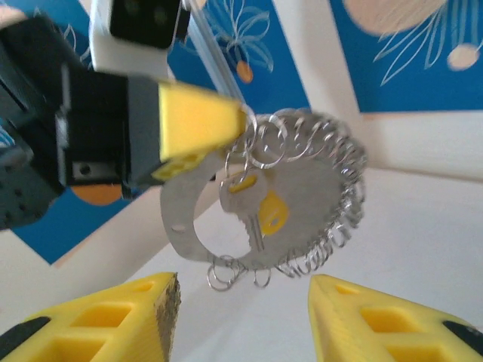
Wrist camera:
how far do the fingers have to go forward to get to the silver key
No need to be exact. About 0.06 m.
